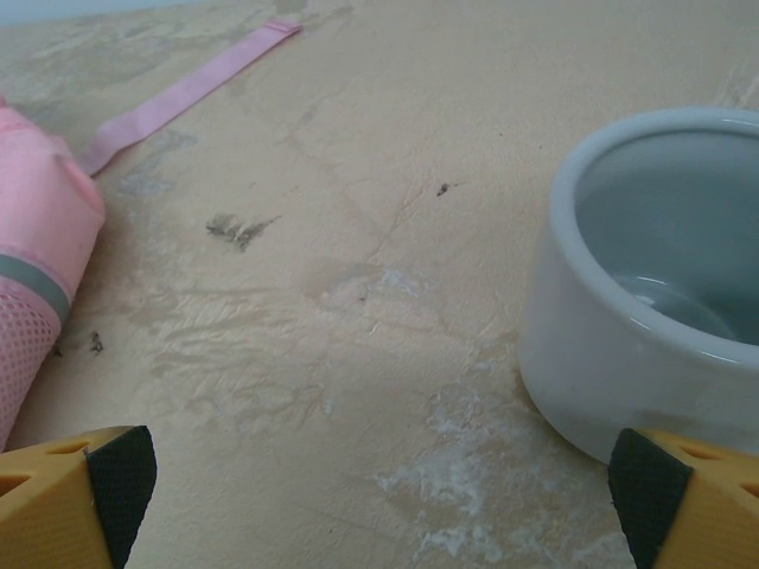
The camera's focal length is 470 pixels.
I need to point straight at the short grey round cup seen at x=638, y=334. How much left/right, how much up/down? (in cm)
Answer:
Right by 4.9cm, up by 2.5cm
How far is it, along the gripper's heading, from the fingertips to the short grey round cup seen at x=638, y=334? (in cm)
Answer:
Around 0.7cm
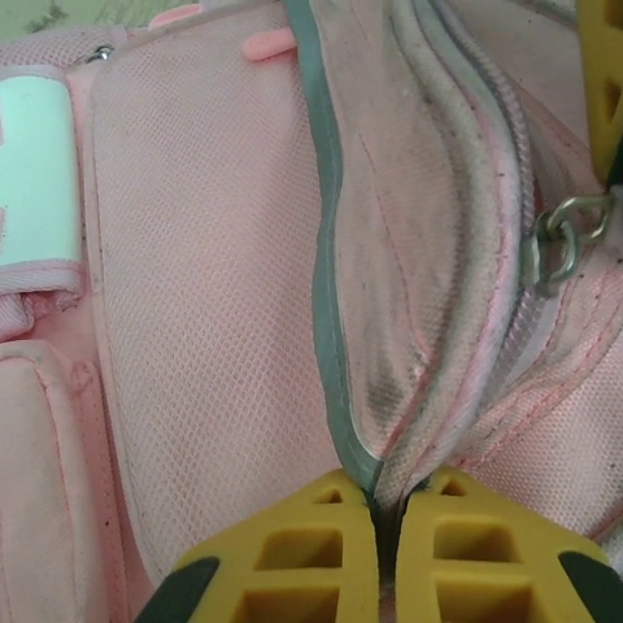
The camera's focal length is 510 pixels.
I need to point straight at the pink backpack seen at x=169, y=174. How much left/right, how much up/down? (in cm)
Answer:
Left by 6.6cm, up by 4.2cm
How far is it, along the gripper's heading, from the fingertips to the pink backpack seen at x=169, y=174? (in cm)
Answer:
Around 8.4cm
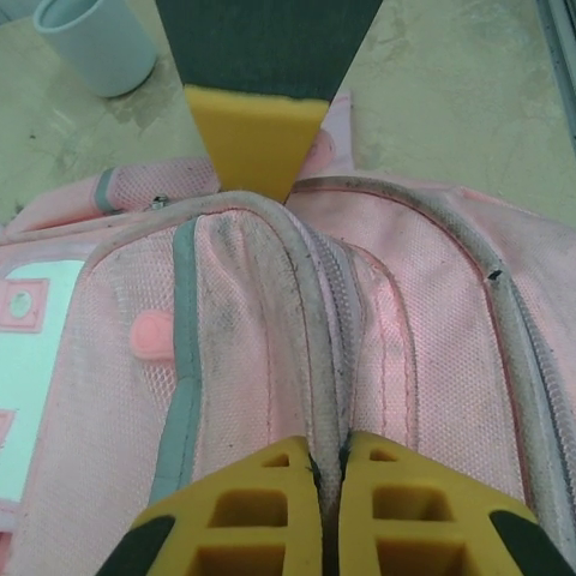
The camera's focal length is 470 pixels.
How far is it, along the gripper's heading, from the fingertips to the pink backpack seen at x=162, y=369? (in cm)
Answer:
Around 3.1cm
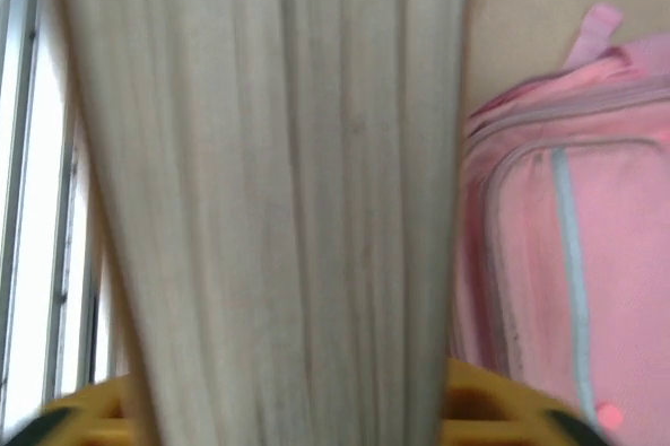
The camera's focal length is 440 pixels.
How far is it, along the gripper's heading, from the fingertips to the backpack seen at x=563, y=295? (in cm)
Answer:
Around 15.1cm
